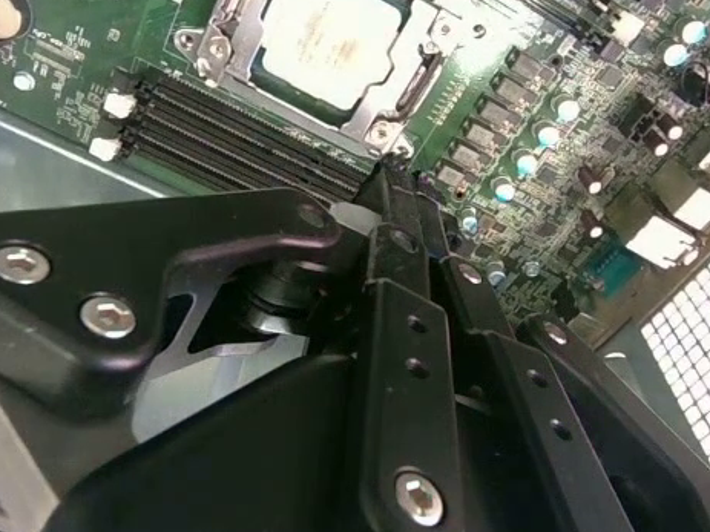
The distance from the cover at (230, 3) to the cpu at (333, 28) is 3.7 cm.
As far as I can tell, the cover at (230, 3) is 21.1 cm from the camera.
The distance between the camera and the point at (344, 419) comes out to 7.9 cm.
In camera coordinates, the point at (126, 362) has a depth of 6.7 cm.
